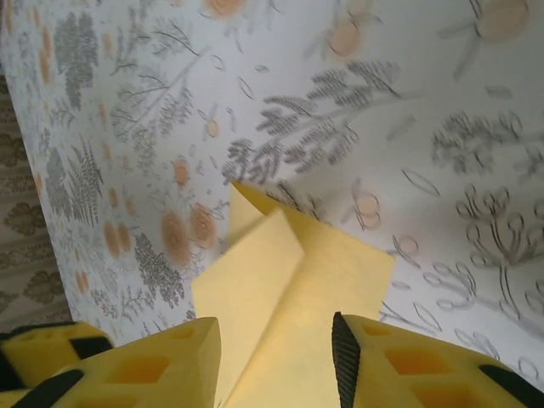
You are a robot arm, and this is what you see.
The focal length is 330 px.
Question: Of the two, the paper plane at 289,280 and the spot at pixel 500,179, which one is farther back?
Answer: The paper plane at 289,280, I'd say.

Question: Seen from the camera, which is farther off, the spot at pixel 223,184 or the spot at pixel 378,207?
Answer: I'd go with the spot at pixel 223,184.

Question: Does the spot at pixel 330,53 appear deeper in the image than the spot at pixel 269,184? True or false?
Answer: false

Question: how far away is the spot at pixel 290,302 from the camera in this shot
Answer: It's roughly 16.5 cm from the lens.

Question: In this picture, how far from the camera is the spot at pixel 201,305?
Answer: 19.0 cm from the camera.

